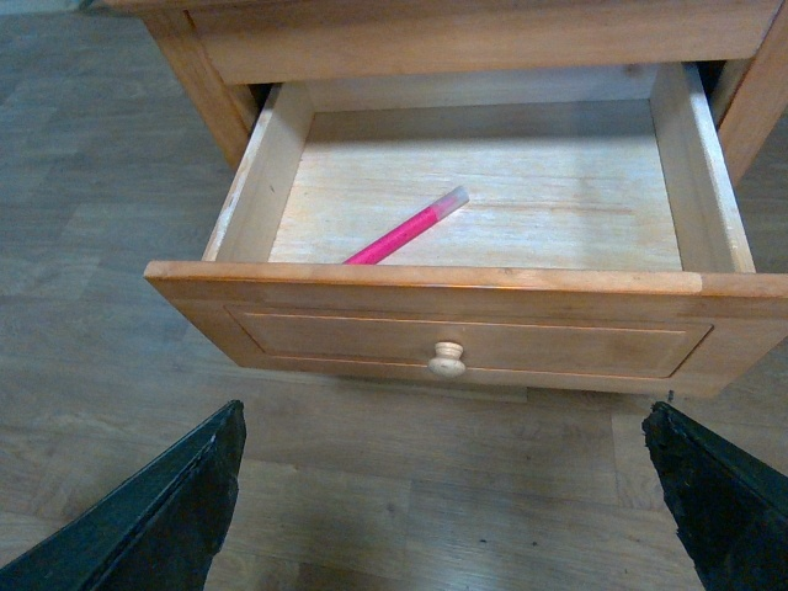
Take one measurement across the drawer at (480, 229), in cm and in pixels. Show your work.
Real size ≈ 33.9 cm
Edges: (214, 229), (743, 229)
Size in the image = 743 - 214 = 529 px
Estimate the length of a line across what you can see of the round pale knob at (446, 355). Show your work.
Real size ≈ 2.2 cm
Edges: (446, 342), (446, 377)
Size in the image = 377 - 342 = 35 px
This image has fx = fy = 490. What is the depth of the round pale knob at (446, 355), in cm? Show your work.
Distance = focal length · real size / size in the image = 490 · 2.2 / 35 = 30.8 cm
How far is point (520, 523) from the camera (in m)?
0.56
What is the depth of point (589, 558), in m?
0.53
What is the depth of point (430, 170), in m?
0.44
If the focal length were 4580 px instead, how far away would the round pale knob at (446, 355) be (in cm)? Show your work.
Distance = focal length · real size / size in the image = 4580 · 2.2 / 35 = 287.9 cm
